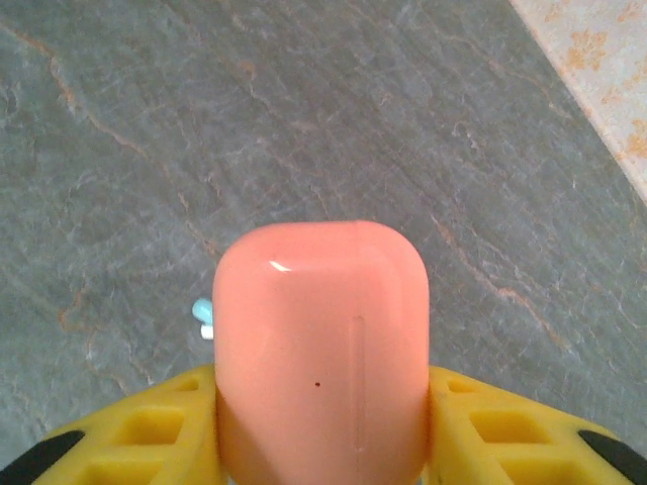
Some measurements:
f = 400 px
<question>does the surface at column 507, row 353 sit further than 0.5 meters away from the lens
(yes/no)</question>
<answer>no</answer>
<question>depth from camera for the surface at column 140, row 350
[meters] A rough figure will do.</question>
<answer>about 0.25 meters</answer>
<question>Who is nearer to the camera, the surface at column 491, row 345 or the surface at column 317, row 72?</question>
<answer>the surface at column 491, row 345</answer>
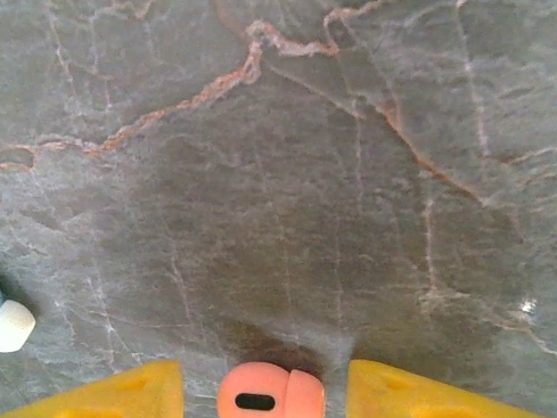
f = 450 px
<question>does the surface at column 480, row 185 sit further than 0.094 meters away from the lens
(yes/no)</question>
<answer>no</answer>
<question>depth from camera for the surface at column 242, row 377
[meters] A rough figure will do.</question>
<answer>about 0.09 meters</answer>
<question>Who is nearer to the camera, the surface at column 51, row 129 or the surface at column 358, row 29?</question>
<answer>the surface at column 358, row 29</answer>
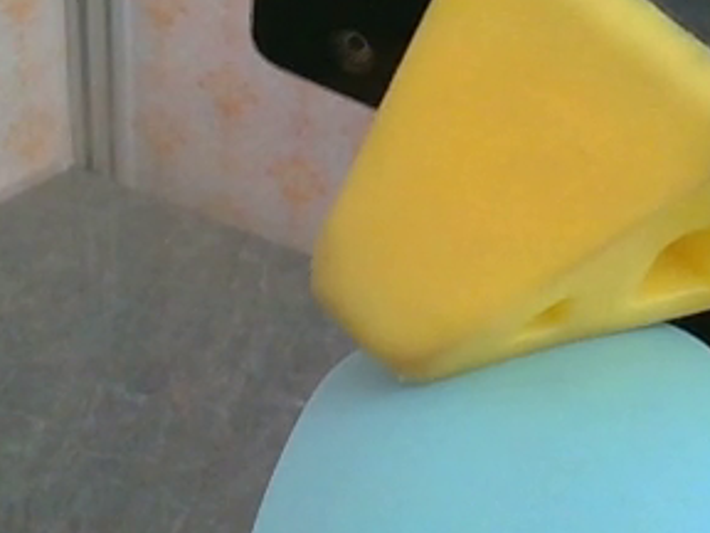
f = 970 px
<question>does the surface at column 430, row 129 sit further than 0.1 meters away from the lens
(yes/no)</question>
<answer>no</answer>
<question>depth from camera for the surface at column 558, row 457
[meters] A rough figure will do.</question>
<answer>about 0.07 meters</answer>
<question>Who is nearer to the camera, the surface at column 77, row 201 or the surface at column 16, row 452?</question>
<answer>the surface at column 16, row 452</answer>
